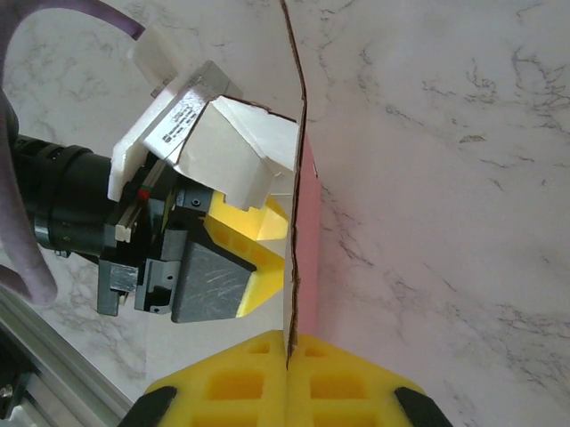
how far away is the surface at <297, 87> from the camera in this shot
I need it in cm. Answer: 29.0 cm from the camera.
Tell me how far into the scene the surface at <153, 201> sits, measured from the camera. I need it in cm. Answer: 17.3 cm, roughly.
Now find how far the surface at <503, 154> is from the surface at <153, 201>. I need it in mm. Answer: About 210 mm.
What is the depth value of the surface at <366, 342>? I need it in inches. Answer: Around 9.5 in.
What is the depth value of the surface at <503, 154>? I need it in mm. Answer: Roughly 219 mm from the viewpoint.
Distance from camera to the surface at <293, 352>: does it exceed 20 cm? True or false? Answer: False.
